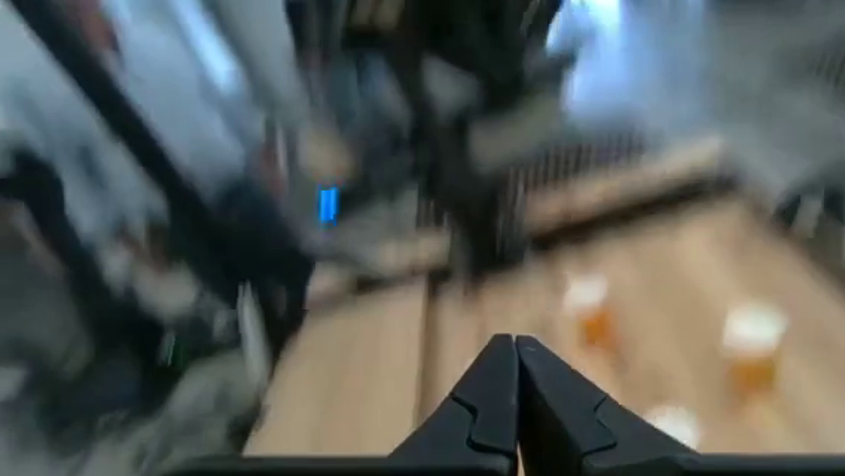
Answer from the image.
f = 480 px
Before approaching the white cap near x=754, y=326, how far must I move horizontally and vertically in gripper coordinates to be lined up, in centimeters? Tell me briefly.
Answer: Go 23.2 centimeters right and 13.5 centimeters down.
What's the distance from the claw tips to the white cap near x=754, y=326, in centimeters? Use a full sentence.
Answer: From the fingertips, the distance to the white cap near x=754, y=326 comes to 38.5 centimeters.
